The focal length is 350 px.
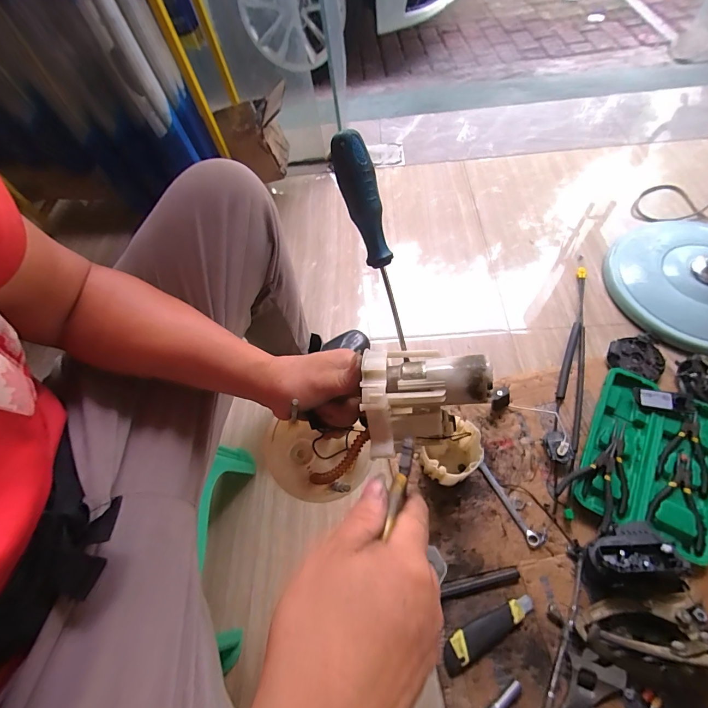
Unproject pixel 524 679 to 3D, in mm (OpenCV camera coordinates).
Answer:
(256, 487, 524)

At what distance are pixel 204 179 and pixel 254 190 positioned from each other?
54 millimetres

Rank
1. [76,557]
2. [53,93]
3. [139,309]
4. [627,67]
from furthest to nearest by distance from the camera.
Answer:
[627,67], [53,93], [139,309], [76,557]

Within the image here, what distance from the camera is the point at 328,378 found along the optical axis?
11.79 inches

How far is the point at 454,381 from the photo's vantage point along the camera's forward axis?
281mm

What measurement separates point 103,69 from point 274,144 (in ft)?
1.326

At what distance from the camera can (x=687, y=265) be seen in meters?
0.840

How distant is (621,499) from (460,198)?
863 millimetres

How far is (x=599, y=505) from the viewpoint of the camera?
23.70 inches

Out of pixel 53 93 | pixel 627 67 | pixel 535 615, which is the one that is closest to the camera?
pixel 535 615

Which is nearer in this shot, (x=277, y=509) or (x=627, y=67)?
(x=277, y=509)

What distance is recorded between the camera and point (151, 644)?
0.890ft

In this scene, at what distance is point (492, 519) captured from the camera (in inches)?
24.93

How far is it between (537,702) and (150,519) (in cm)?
60.3

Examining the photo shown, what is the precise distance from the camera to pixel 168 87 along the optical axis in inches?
29.36

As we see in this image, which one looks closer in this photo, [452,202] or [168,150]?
[168,150]

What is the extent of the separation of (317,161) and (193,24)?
454 mm

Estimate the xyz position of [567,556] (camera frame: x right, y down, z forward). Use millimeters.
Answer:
(365, 344, 590)

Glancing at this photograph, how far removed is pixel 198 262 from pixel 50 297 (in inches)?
5.52

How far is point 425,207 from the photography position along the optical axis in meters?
1.087

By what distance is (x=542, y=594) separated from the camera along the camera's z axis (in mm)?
572

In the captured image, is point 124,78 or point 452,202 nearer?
point 124,78

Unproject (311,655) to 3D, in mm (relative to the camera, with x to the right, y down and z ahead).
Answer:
(-18, 126, 149)
